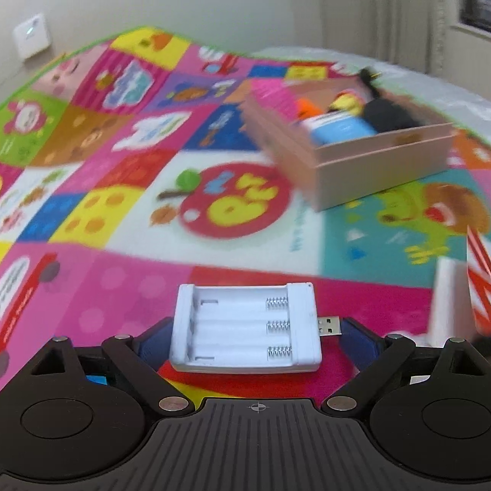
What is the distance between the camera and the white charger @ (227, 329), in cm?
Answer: 13.7 cm
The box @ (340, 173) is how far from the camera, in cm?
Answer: 23.4 cm
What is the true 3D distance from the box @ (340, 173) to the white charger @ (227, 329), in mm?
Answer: 168 mm
